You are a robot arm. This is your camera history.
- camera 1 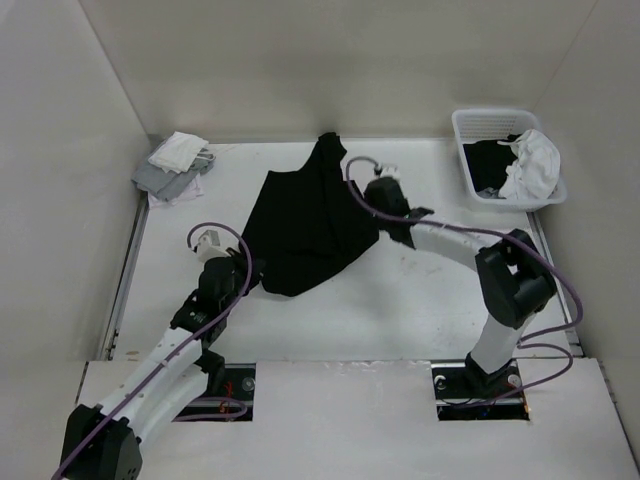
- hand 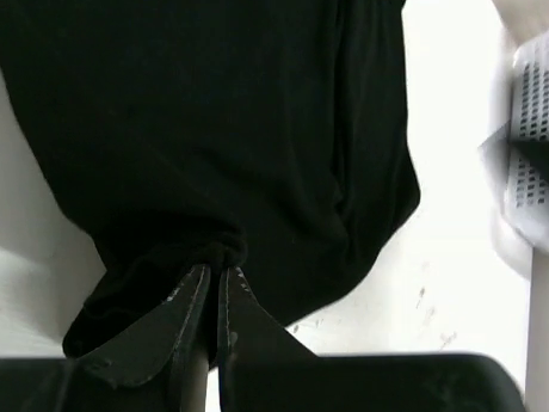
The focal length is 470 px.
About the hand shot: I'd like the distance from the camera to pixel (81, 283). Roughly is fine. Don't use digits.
two hundred eleven millimetres
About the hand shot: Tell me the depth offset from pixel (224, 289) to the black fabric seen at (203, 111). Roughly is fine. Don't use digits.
one hundred fifty-three millimetres
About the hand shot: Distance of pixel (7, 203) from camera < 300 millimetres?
yes
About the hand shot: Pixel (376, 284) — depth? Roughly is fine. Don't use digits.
four hundred thirteen millimetres
